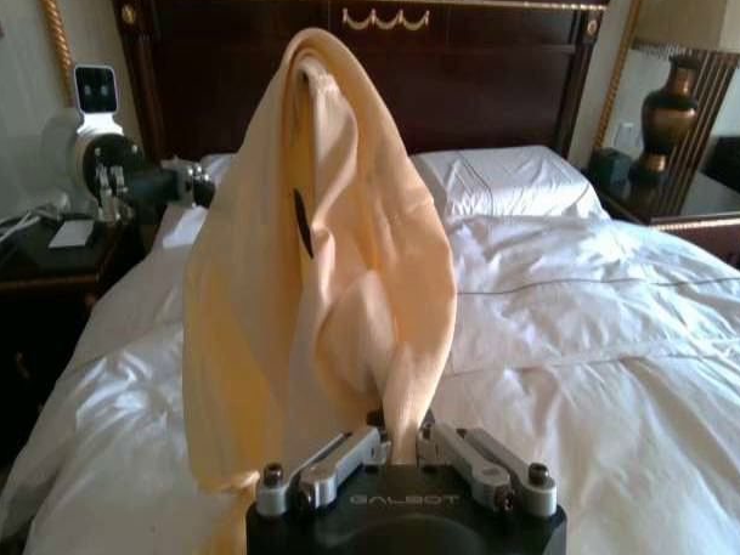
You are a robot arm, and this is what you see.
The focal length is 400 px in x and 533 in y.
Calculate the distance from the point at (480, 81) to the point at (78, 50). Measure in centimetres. Around 151 cm
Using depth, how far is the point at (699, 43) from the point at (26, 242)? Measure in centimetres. Around 242 cm
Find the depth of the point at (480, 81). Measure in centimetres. Around 171 cm
